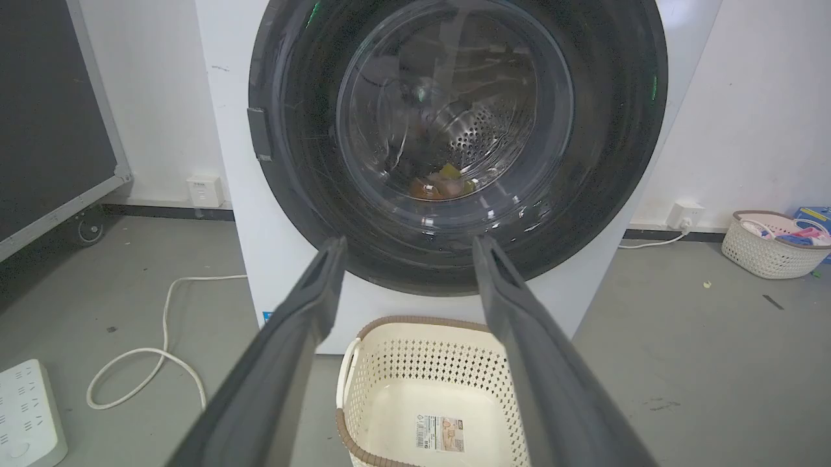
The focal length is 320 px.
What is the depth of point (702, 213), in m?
1.12
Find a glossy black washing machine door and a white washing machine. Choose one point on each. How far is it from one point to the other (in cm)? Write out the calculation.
Glossy black washing machine door: at (298, 161), depth: about 40.6 cm
White washing machine: at (260, 259), depth: about 50.9 cm
Difference in the image plane: about 16.9 cm
Depth difference = 50.9 - 40.6 = 10.3 cm
Distance = sqrt(difference in the image plane^2 + depth difference^2) = sqrt(16.9^2 + 10.3^2) = 19.8 cm
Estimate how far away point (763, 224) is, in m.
1.06
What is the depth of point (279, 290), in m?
0.54
